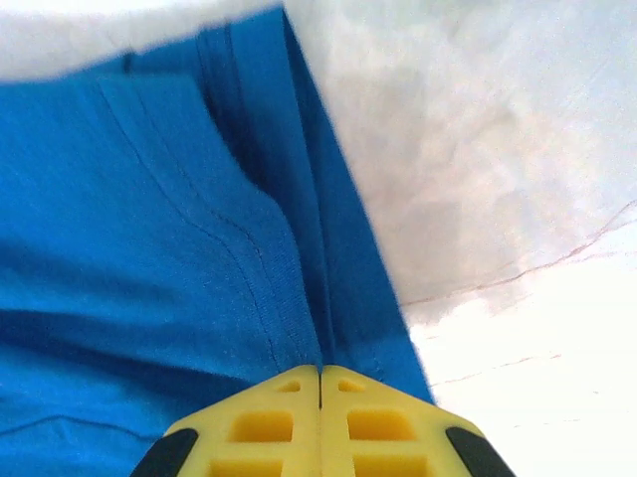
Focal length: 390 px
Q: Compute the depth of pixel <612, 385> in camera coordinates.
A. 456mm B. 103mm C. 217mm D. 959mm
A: B. 103mm
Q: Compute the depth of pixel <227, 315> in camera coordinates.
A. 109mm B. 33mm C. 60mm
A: A. 109mm
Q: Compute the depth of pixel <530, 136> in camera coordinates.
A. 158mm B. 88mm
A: B. 88mm
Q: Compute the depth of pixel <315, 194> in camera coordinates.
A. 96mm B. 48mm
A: A. 96mm
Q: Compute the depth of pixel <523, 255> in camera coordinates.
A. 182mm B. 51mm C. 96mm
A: C. 96mm
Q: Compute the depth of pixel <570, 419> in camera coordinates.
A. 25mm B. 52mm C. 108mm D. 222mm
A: C. 108mm
